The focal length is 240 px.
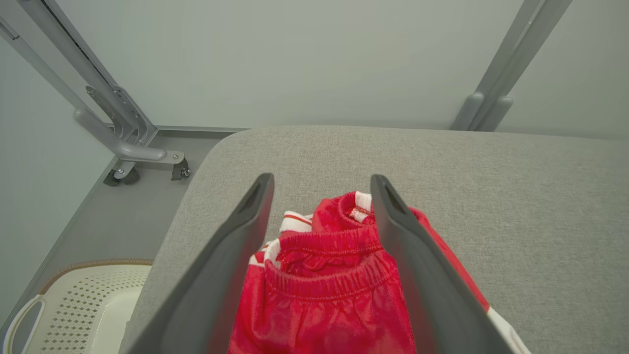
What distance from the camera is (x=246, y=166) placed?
33.6 centimetres

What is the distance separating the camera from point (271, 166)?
1.075ft

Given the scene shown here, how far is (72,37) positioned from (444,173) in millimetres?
868

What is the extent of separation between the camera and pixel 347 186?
29.4cm

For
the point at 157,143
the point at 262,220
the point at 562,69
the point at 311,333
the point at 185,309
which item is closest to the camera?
the point at 185,309

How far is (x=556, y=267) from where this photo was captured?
0.224 m

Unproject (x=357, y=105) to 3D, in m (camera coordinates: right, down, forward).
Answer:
(0.116, -0.171, 0.647)

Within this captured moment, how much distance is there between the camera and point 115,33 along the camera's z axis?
1.806 ft

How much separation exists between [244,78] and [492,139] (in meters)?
0.552

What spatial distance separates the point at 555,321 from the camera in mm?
199

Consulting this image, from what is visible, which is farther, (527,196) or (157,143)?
(157,143)

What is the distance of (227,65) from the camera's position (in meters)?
0.592

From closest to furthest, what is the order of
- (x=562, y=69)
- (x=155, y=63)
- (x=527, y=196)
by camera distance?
(x=527, y=196)
(x=562, y=69)
(x=155, y=63)

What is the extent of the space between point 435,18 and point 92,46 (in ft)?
2.667

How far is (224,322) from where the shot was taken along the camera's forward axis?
0.062 meters

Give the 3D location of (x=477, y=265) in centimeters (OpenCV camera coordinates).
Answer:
(15.8, 9.4, 23.0)

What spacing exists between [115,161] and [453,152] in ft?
2.938

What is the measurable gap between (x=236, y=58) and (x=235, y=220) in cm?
59.3

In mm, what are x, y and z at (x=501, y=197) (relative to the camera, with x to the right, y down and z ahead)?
(216, 33, 273)

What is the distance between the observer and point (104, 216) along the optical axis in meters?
0.686

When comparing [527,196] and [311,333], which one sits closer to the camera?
[311,333]

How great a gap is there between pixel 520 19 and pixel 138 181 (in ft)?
3.469

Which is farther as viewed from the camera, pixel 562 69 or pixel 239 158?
pixel 562 69
